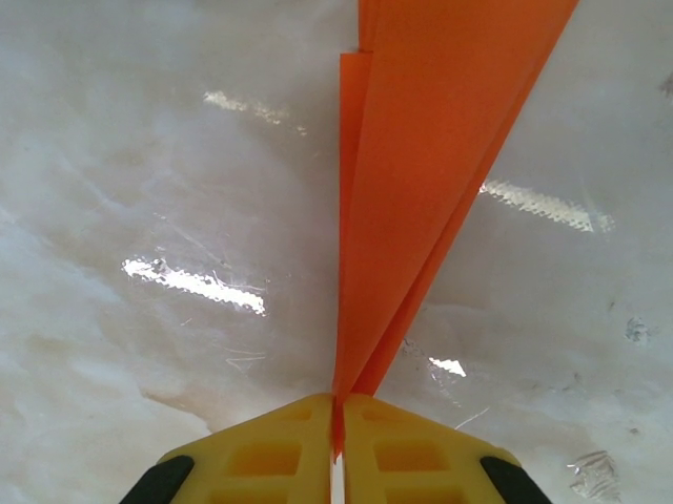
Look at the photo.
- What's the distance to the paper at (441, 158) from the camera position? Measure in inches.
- about 3.5 in
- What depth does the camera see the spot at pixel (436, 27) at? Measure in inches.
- about 3.3 in
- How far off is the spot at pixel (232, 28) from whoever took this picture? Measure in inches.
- about 3.5 in
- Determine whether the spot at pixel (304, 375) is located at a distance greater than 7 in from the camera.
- no
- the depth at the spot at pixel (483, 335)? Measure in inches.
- about 4.0 in
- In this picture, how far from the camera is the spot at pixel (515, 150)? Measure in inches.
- about 3.6 in
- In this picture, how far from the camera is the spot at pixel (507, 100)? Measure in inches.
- about 3.5 in
